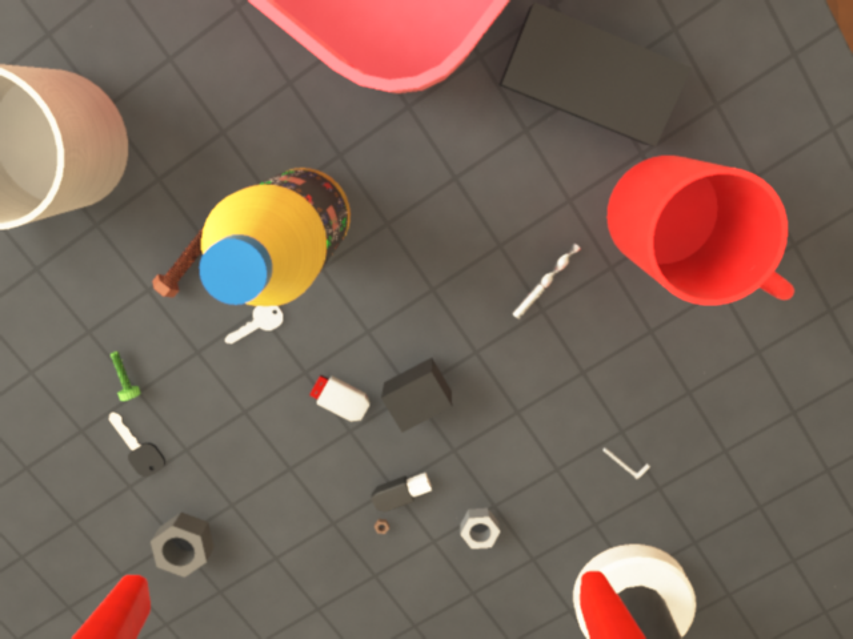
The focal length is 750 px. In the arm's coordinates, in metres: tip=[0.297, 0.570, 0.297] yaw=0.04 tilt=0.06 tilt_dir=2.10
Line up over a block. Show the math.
Block: pixel (416, 394)
Where the gripper would land: (420, 233)
Gap right in the picture ~ -0.003 m
Gap up in the picture ~ -0.106 m
Picture right, in the arm's axes = (cos(yaw), sin(yaw)) = (cos(0.04), sin(0.04)) = (0.999, 0.040)
Picture up, in the arm's axes = (-sin(yaw), cos(yaw)) = (-0.040, 0.999)
Move = gap right * picture right + gap up * picture up = -0.003 * (0.999, 0.040) + (-0.106) * (-0.040, 0.999) = (0.001, -0.106) m
Goal = tip + move = (0.297, 0.570) + (0.001, -0.106) = (0.298, 0.464) m
Length of the move = sqrt(0.001**2 + (-0.106)**2) = 0.106 m
Lined up to begin with (within 0.02 m)? 0.106 >= 0.02, so no
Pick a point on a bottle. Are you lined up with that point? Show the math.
Bottle: pixel (273, 237)
Where the gripper would land: (420, 233)
Gap right in the picture ~ -0.066 m
Gap up in the picture ~ 0.025 m
Picture right, in the arm's axes = (cos(yaw), sin(yaw)) = (cos(0.04), sin(0.04)) = (0.999, 0.040)
Picture up, in the arm's axes = (-sin(yaw), cos(yaw)) = (-0.040, 0.999)
Move = gap right * picture right + gap up * picture up = -0.066 * (0.999, 0.040) + 0.025 * (-0.040, 0.999) = (-0.067, 0.022) m
Goal = tip + move = (0.297, 0.570) + (-0.067, 0.022) = (0.230, 0.592) m
Length of the move = sqrt((-0.067)**2 + 0.022**2) = 0.071 m
Lined up (within 0.02 m)? 0.071 >= 0.02, so no
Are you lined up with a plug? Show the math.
Plug: pixel (340, 398)
Where the gripper would land: (420, 233)
Gap right in the picture ~ -0.059 m
Gap up in the picture ~ -0.118 m
Picture right, in the arm's axes = (cos(yaw), sin(yaw)) = (cos(0.04), sin(0.04)) = (0.999, 0.040)
Picture up, in the arm's axes = (-sin(yaw), cos(yaw)) = (-0.040, 0.999)
Move = gap right * picture right + gap up * picture up = -0.059 * (0.999, 0.040) + (-0.118) * (-0.040, 0.999) = (-0.054, -0.120) m
Goal = tip + move = (0.297, 0.570) + (-0.054, -0.120) = (0.243, 0.450) m
Length of the move = sqrt((-0.054)**2 + (-0.120)**2) = 0.132 m
Lined up (within 0.02 m)? 0.132 >= 0.02, so no
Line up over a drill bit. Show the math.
Drill bit: pixel (544, 284)
Where the gripper would land: (420, 233)
Gap right in the picture ~ 0.086 m
Gap up in the picture ~ -0.034 m
Picture right, in the arm's axes = (cos(yaw), sin(yaw)) = (cos(0.04), sin(0.04)) = (0.999, 0.040)
Picture up, in the arm's axes = (-sin(yaw), cos(yaw)) = (-0.040, 0.999)
Move = gap right * picture right + gap up * picture up = 0.086 * (0.999, 0.040) + (-0.034) * (-0.040, 0.999) = (0.087, -0.031) m
Goal = tip + move = (0.297, 0.570) + (0.087, -0.031) = (0.384, 0.539) m
Length of the move = sqrt(0.087**2 + (-0.031)**2) = 0.092 m
Lined up to begin with (within 0.02 m)? 0.092 >= 0.02, so no
